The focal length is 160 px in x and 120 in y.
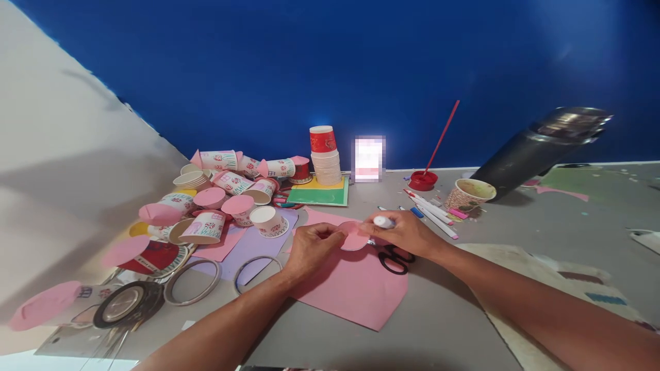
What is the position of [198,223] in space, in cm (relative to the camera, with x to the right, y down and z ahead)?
(-24.6, 9.6, 32.3)

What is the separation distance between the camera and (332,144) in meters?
0.393

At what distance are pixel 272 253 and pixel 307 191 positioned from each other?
221mm

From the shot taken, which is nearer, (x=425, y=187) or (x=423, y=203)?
(x=423, y=203)

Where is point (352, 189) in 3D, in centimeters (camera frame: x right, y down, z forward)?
(8.1, 0.7, 46.7)

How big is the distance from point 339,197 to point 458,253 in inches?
11.09

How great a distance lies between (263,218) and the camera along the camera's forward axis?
1.032 ft

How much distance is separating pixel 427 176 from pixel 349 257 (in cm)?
33.8

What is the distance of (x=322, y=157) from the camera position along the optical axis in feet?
1.353

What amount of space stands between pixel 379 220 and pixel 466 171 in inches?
18.04

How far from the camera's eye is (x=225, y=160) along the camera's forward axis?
1.257 feet

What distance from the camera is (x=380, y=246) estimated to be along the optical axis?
0.319 meters

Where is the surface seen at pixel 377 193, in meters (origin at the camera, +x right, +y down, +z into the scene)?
(0.144, 0.024, 0.448)

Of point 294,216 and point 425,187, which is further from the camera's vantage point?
point 425,187

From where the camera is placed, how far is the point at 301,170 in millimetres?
459

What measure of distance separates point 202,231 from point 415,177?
516mm

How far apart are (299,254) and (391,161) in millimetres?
421

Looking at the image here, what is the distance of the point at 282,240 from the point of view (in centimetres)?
34.6

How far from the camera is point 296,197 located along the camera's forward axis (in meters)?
0.444

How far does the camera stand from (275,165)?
16.26 inches
